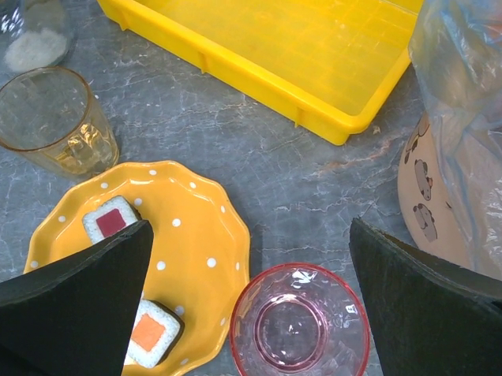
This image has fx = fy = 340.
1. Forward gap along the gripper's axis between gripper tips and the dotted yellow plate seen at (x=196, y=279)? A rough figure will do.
0.04 m
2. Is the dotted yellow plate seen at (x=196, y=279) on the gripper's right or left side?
left
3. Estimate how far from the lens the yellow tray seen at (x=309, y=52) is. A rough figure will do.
0.40 m
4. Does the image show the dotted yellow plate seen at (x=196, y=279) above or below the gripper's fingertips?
below
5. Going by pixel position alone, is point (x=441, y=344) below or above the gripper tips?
below
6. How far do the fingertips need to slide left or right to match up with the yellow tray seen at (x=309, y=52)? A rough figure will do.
right: 0.07 m
